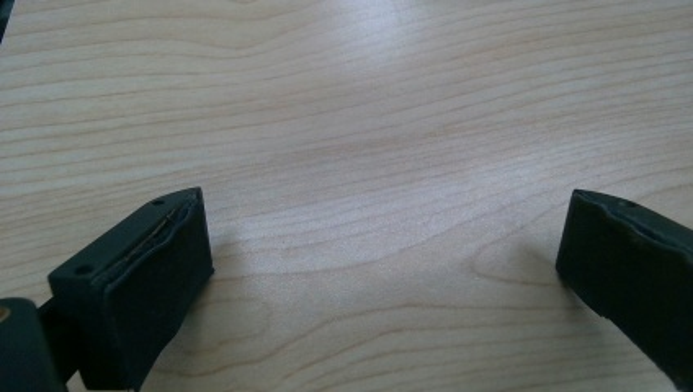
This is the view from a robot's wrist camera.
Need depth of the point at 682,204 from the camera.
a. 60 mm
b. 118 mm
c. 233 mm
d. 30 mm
b. 118 mm
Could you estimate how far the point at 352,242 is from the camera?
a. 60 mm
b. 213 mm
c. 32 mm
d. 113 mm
d. 113 mm
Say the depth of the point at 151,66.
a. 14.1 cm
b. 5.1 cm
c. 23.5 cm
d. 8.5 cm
a. 14.1 cm
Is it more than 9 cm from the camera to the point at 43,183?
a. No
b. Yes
b. Yes
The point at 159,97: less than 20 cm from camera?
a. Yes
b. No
a. Yes
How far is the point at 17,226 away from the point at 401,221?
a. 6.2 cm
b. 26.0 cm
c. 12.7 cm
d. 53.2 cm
c. 12.7 cm
